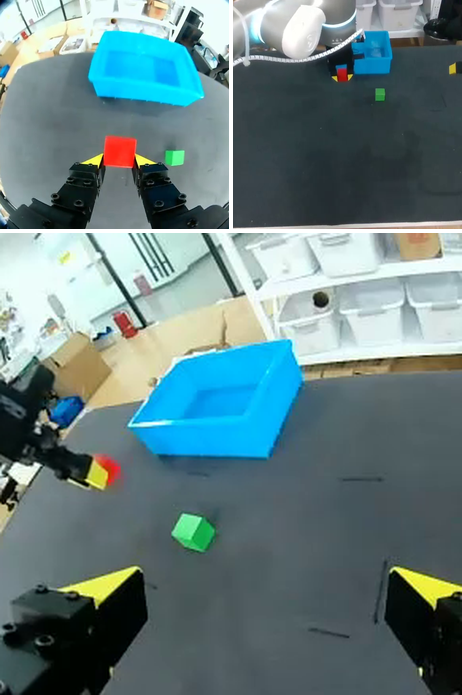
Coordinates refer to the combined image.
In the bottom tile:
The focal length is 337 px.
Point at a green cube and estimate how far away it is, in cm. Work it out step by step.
Position in the image: (196, 535)
Edges: (177, 524), (214, 542)
Size in pixels = √((214 − 177)² + (542 − 524)²) = 41 px
Real size ≈ 4.5 cm
Depth = focal length × real size / size in pixels = 337 × 4.5 / 41 = 37.0 cm
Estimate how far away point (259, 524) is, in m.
0.352
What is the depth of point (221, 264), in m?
3.122
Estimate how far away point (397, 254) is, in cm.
118.5
